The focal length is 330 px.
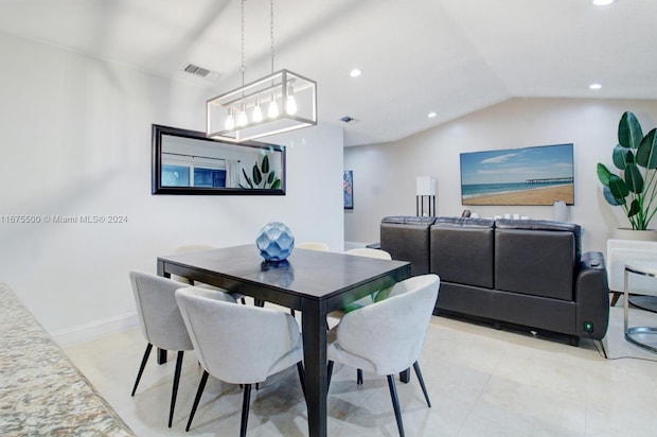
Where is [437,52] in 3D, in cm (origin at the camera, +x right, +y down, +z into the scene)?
(123, -188, 378)

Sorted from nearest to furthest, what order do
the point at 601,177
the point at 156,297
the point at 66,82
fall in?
the point at 156,297
the point at 66,82
the point at 601,177

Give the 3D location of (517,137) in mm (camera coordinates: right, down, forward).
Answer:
(3349, -1436, 5889)

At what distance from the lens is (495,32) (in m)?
3.36

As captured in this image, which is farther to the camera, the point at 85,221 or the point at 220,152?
the point at 220,152

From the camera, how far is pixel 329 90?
4357 millimetres

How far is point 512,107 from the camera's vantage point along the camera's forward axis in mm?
5935

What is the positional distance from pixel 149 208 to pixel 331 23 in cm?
248

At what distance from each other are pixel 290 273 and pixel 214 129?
2.54m

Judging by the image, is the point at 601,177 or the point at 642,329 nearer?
the point at 642,329

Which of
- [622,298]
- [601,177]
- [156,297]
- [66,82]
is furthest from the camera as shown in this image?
[601,177]

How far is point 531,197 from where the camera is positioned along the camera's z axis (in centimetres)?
575

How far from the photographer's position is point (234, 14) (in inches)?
104

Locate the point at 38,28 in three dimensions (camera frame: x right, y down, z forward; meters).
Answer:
(-2.19, -1.44, 2.54)

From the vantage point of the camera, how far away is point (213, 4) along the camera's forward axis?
2491 mm

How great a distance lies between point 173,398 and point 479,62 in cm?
467

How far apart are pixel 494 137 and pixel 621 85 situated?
6.55 ft

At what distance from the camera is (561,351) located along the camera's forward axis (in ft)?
8.67

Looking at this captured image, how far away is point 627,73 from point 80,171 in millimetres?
5859

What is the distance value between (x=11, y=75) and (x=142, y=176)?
1.16 m

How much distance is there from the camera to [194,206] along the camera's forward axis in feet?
12.1

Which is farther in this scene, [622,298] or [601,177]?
[601,177]

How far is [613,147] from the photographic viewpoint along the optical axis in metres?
5.07
